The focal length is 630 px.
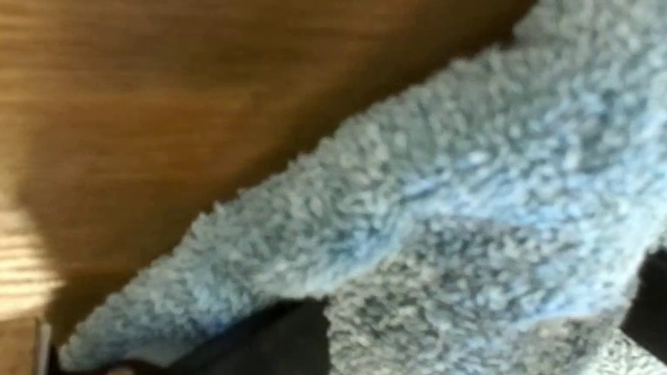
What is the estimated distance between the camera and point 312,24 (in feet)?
0.336

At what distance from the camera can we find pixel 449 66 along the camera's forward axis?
11.2 cm

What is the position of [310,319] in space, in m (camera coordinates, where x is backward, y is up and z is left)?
(-0.124, -0.026, 0.005)

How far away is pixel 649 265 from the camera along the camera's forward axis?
0.129 m

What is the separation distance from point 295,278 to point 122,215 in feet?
0.112

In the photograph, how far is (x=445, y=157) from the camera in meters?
0.109

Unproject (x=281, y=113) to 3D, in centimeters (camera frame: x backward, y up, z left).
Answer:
(-11.2, 1.3, 0.9)

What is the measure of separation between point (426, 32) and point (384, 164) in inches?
0.94

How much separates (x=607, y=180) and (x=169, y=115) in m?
0.076

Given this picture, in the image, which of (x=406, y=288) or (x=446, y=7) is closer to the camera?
(x=446, y=7)

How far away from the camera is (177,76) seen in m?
0.103

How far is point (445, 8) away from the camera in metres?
0.105

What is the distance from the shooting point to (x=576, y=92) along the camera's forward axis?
0.338ft

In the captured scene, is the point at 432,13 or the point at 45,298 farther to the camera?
the point at 45,298

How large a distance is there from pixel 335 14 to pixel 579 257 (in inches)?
2.53

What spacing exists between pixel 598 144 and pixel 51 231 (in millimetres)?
99

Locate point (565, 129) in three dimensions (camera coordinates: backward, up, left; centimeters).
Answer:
(-10.5, 1.0, -3.9)

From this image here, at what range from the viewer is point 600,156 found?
10.7 centimetres

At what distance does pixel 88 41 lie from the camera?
0.318 feet

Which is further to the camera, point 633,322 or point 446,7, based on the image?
point 633,322
